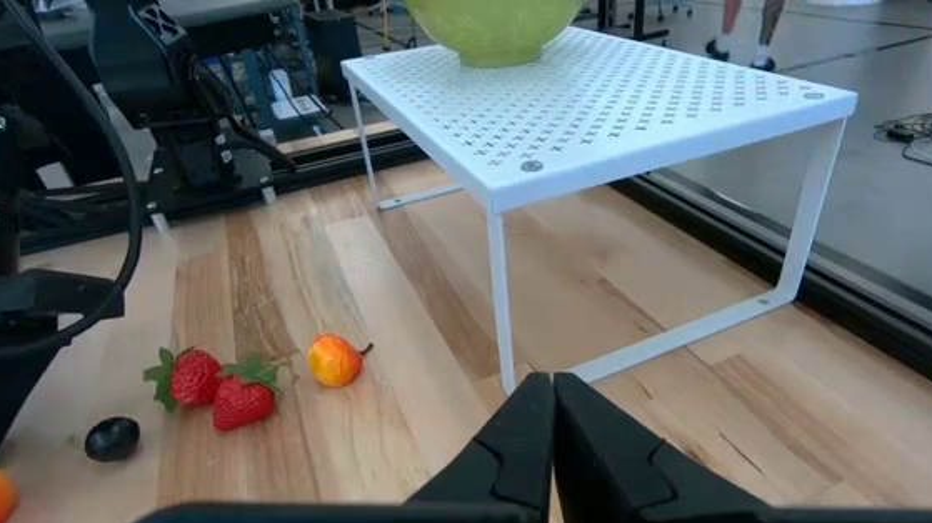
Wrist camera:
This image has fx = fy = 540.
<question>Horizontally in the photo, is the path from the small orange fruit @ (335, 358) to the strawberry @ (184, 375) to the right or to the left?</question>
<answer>left</answer>
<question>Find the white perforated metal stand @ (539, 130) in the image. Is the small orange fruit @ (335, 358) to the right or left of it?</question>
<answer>left</answer>
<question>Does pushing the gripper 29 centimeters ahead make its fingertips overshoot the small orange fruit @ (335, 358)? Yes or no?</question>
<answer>Yes</answer>
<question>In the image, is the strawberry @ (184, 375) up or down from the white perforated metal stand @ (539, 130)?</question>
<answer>down</answer>
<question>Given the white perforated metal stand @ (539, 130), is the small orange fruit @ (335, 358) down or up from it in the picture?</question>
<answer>down</answer>
